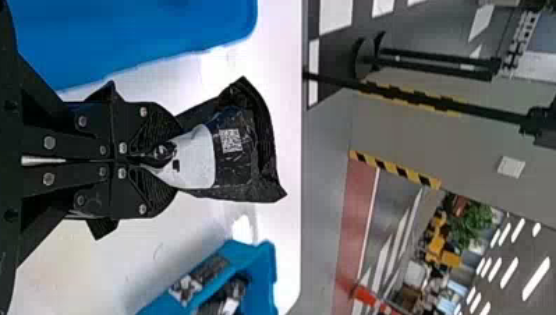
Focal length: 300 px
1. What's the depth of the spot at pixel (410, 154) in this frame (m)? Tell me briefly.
2.41 m from the camera.
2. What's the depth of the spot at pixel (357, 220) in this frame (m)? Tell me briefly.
3.72 m from the camera.
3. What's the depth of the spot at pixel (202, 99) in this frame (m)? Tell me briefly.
0.37 m from the camera.
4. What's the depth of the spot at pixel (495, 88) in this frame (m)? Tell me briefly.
2.18 m from the camera.
